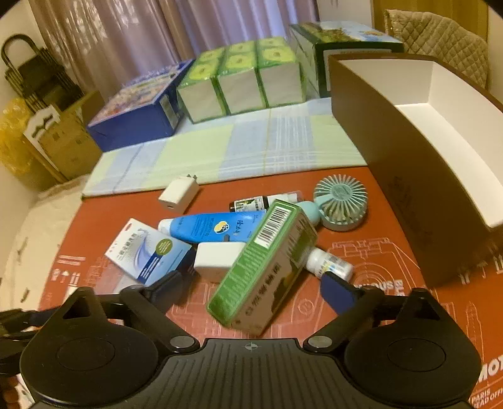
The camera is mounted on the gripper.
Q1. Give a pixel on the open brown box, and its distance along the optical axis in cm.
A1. (409,176), 19.5 centimetres

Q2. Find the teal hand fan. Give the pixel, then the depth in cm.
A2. (340,203), 23.9 centimetres

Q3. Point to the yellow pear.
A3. I don't see any yellow pear in this image.

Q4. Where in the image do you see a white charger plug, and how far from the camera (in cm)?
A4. (178,194), 31.9 centimetres

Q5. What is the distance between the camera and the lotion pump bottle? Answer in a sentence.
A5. I can't answer that: there isn't a lotion pump bottle in the photo.

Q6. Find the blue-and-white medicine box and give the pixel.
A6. (147,252)

